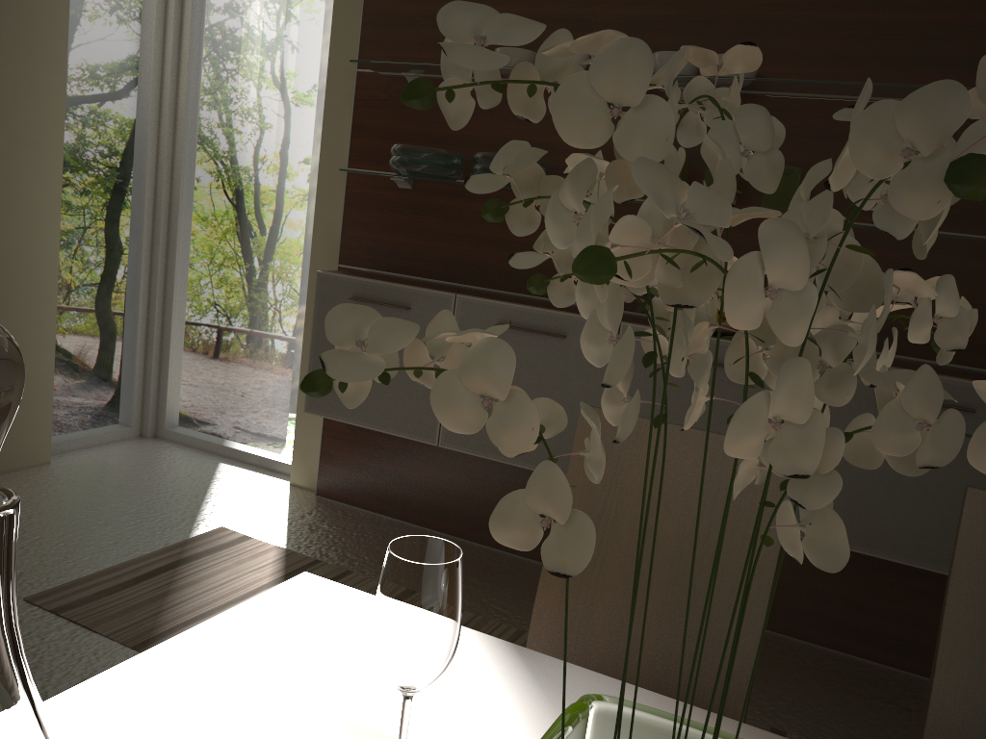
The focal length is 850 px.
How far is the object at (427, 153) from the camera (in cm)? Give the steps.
Edge pixels: (390, 150), (464, 159)
Real size ≈ 28.3 cm
Size in the image = √((464 - 390)² + (159 - 150)²) = 75 px
Distance from the camera = focal length · real size / size in the image = 850 · 28.3 / 75 = 320.7 cm
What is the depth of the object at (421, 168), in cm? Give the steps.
Edge pixels: (389, 164), (462, 175)
Real size ≈ 28.1 cm
Size in the image = √((462 - 389)² + (175 - 164)²) = 74 px
Distance from the camera = focal length · real size / size in the image = 850 · 28.1 / 74 = 322.8 cm
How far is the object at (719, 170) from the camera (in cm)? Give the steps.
Edge pixels: (712, 140), (728, 202)
Real size ≈ 21.0 cm
Size in the image = √((728 - 712)² + (202 - 140)²) = 64 px
Distance from the camera = focal length · real size / size in the image = 850 · 21.0 / 64 = 278.9 cm
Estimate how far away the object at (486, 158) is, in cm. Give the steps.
Edge pixels: (471, 164), (550, 163)
Real size ≈ 28.7 cm
Size in the image = √((550 - 471)² + (164 - 163)²) = 79 px
Distance from the camera = focal length · real size / size in the image = 850 · 28.7 / 79 = 308.8 cm
